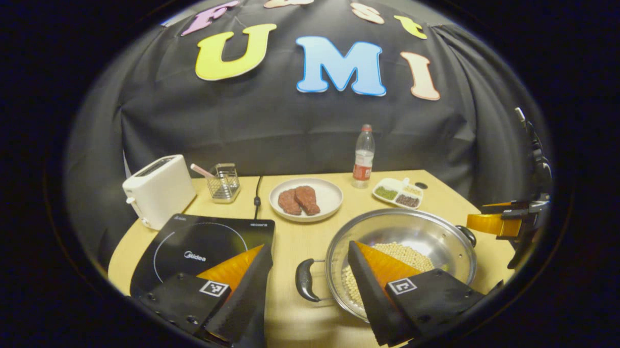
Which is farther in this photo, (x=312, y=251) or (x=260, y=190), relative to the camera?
(x=260, y=190)

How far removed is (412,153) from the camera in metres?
0.653

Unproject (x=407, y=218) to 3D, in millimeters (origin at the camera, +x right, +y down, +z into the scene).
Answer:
(215, 109, 301)

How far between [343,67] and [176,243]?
31.51 inches

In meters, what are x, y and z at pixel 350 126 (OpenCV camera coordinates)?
(0.155, -0.205, 0.580)

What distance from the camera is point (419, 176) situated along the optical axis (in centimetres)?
63.0

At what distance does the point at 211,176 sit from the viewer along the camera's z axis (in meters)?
0.438

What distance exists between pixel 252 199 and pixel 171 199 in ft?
0.879

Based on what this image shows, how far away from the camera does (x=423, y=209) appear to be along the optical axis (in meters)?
0.406

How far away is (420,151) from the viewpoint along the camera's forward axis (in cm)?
64.8

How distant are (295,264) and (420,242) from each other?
27.1 cm

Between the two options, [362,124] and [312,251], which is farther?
[362,124]

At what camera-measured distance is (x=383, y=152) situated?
2.113 feet

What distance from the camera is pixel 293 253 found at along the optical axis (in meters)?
0.304

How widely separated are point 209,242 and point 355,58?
811mm

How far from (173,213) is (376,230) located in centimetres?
54.5

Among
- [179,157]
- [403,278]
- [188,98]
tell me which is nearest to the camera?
[403,278]

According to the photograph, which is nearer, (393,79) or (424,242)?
(424,242)

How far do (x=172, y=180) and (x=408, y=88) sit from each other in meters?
0.959

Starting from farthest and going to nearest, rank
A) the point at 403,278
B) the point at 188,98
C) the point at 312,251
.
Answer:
the point at 188,98
the point at 312,251
the point at 403,278

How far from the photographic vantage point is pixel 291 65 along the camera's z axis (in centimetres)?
47.8

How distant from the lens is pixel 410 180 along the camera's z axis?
59.5 centimetres

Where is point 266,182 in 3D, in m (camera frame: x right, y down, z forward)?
(-0.166, 0.039, 0.609)
